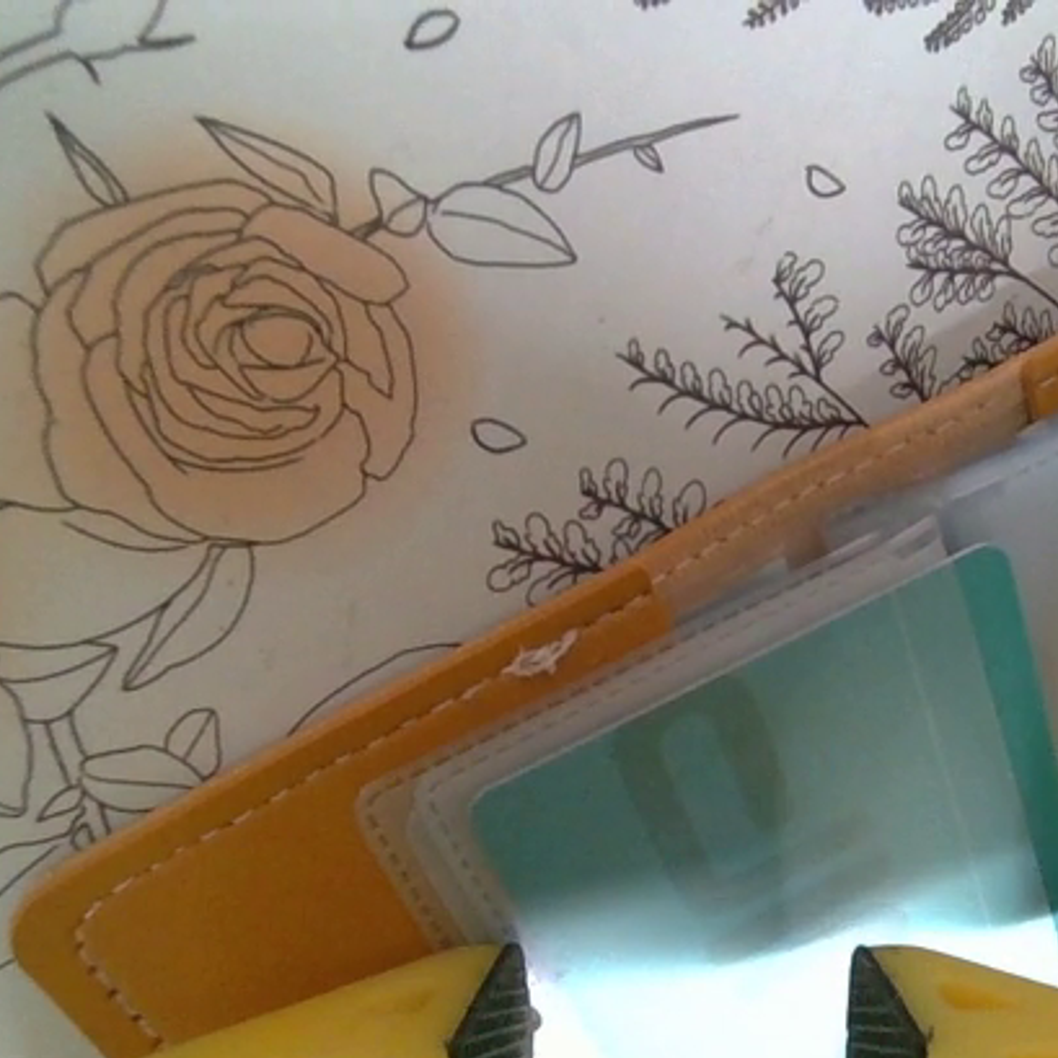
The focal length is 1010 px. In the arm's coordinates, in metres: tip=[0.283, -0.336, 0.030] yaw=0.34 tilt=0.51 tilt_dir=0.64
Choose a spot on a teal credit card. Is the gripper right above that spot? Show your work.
Teal credit card: pixel (852, 790)
Where the gripper would land: (669, 963)
Gap right in the picture ≈ 0.018 m
Gap up in the picture ≈ 0.016 m
Picture right, in the arm's axes = (cos(yaw), sin(yaw)) = (cos(0.34), sin(0.34)) = (0.943, 0.333)
Picture up, in the arm's axes = (-sin(yaw), cos(yaw)) = (-0.333, 0.943)
Move = gap right * picture right + gap up * picture up = 0.018 * (0.943, 0.333) + 0.016 * (-0.333, 0.943) = (0.012, 0.021) m
Goal = tip + move = (0.283, -0.336) + (0.012, 0.021) = (0.295, -0.315) m
Distance to move = sqrt(0.012^2 + 0.021^2) = 0.024 m
Lined up (within 0.02 m)? 0.024 >= 0.02, so no
